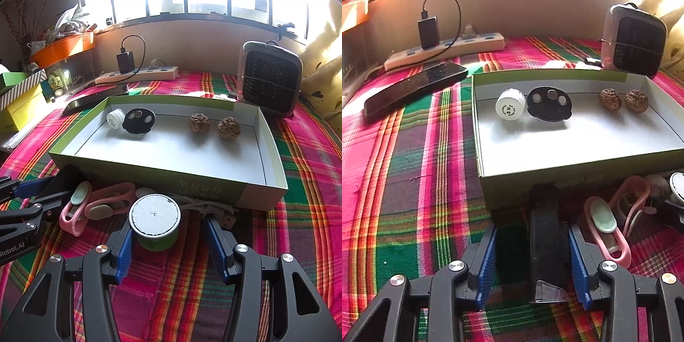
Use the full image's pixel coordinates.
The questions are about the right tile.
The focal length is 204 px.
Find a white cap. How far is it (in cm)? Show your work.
Location: (510, 104)
Edges: (503, 119), (518, 90)
Apparent size = sqrt((518 - 503)^2 + (119 - 90)^2) = 33 px
True size ≈ 3.1 cm
Distance from the camera = focal length * true size / apparent size = 204 * 3.1 / 33 = 19.2 cm
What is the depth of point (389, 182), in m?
0.144
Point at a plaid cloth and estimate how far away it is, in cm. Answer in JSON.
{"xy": [400, 182], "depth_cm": 14.5}
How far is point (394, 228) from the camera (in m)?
0.120
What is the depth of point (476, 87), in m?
0.200
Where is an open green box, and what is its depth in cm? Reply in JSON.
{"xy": [598, 172], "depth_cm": 12.8}
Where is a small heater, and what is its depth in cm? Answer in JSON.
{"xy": [633, 40], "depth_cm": 24.8}
